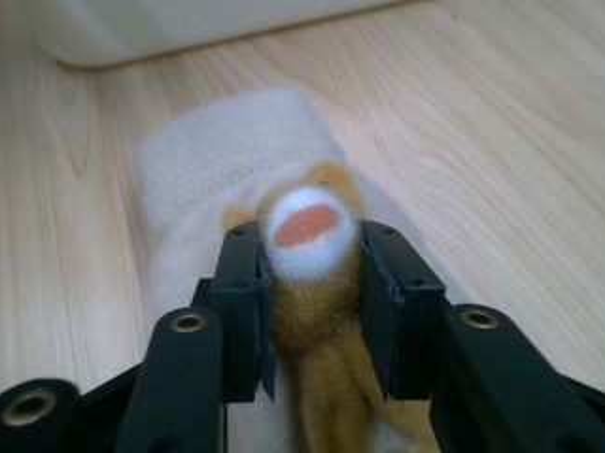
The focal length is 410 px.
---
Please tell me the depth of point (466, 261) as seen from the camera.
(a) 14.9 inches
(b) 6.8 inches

(b) 6.8 inches

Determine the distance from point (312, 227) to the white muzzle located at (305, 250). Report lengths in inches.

0.2 inches.

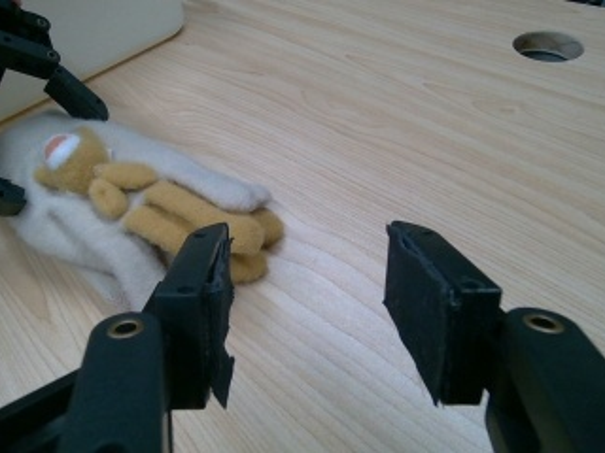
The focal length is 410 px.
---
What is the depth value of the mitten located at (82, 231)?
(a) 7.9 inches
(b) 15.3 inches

(a) 7.9 inches

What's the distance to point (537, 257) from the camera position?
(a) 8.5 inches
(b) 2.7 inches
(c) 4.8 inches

(a) 8.5 inches

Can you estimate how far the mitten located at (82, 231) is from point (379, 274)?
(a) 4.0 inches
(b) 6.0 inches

(b) 6.0 inches

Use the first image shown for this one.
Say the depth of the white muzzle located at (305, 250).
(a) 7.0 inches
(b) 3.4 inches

(b) 3.4 inches

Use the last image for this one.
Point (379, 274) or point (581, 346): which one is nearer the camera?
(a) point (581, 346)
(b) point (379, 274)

(a) point (581, 346)

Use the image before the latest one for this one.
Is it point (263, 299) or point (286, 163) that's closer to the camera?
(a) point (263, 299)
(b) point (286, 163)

(a) point (263, 299)

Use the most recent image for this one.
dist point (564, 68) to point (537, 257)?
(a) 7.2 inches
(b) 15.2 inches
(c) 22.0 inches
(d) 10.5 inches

(a) 7.2 inches

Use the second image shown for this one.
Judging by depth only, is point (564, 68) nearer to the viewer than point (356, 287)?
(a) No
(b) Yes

(a) No

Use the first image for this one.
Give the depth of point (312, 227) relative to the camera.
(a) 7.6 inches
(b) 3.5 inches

(b) 3.5 inches

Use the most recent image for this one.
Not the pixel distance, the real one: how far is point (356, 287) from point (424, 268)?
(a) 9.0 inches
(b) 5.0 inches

(b) 5.0 inches

